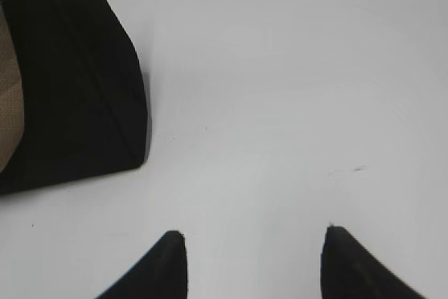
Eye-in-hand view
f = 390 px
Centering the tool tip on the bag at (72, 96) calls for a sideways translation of 14.1 centimetres to the left.
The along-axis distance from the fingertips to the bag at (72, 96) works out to 21.9 centimetres.
